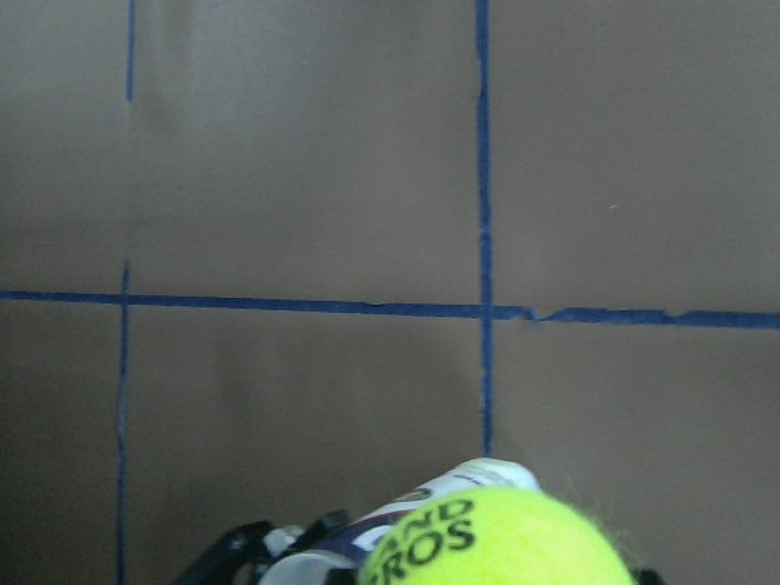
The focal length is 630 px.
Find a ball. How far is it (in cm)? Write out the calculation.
Pixel: (482, 536)
Edge pixels: (385, 536), (605, 536)
Apparent span = 605 - 385 = 220 px
Actual span ≈ 5.5 cm
Depth = focal length · actual span / apparent span = 630 · 5.5 / 220 = 15.8 cm
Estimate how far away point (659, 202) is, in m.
0.415
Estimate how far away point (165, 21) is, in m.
0.637
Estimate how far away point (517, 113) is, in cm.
46.2
